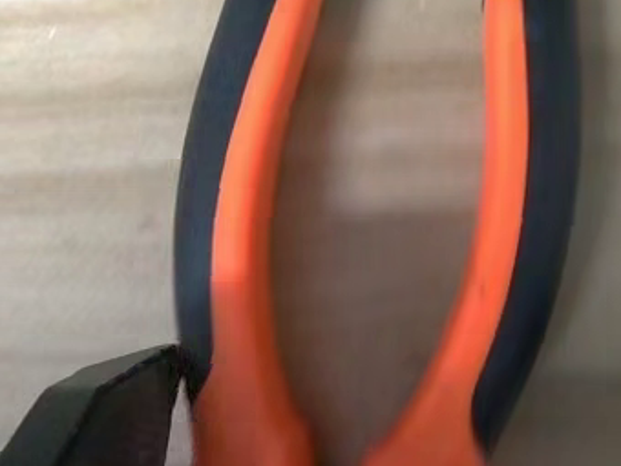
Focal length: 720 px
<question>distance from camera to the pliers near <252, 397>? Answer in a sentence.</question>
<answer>The estimated depth of the pliers near <252, 397> from the camera is 9.7 cm.</answer>
